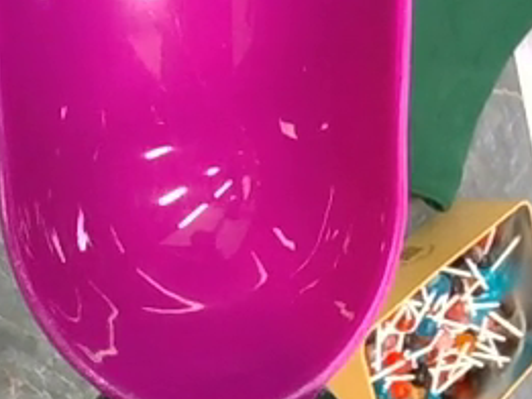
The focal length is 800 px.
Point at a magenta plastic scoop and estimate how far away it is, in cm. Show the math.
Pixel: (194, 35)
Opposite edges: (15, 270), (390, 270)
Span in pixels = 390 − 15 = 375 px
True span ≈ 5.3 cm
Depth = focal length × true span / span in pixels = 800 × 5.3 / 375 = 11.3 cm
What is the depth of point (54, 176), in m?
0.114
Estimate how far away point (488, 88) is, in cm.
53.7
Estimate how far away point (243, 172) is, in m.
0.122
